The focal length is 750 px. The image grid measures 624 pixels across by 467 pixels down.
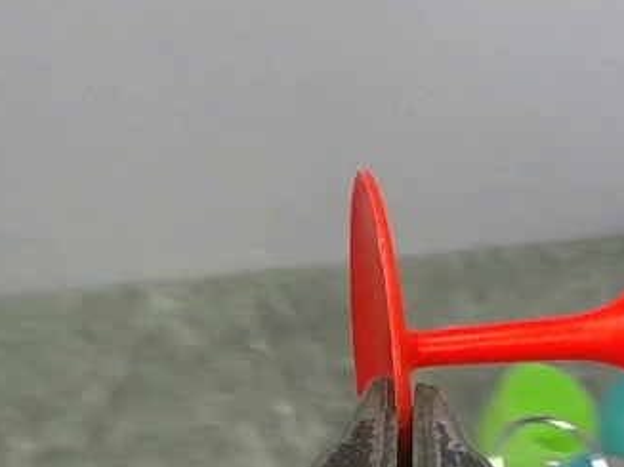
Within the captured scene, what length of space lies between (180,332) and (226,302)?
0.061 m

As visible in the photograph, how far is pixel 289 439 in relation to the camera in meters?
0.676

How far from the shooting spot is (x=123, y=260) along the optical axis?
2.394ft

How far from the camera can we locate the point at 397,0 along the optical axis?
2.001 feet

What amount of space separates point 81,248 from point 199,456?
214mm

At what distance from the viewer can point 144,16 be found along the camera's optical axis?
553 millimetres

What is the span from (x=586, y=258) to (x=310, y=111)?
49.2 cm

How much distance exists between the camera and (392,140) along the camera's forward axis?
0.728m

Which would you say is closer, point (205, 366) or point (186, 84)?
point (186, 84)

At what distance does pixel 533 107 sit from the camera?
75.9 centimetres

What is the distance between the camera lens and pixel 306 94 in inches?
25.67

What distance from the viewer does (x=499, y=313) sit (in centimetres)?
85.3

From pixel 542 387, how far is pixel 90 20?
1.445ft

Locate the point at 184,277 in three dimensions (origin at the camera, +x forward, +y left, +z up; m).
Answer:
(0.778, 0.126, -0.046)

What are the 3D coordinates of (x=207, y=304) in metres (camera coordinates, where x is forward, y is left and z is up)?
(0.762, 0.102, -0.072)

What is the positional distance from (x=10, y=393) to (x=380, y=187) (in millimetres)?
390

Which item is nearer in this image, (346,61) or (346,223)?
(346,61)

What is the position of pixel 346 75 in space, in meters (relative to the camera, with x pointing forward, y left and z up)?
(0.651, -0.031, 0.133)

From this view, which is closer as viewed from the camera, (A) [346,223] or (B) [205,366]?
(B) [205,366]

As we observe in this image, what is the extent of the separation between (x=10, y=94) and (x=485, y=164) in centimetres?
46.5

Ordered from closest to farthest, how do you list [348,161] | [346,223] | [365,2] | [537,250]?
[365,2], [348,161], [346,223], [537,250]

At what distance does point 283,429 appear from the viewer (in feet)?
2.240

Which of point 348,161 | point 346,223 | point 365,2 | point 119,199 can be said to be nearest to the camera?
point 365,2
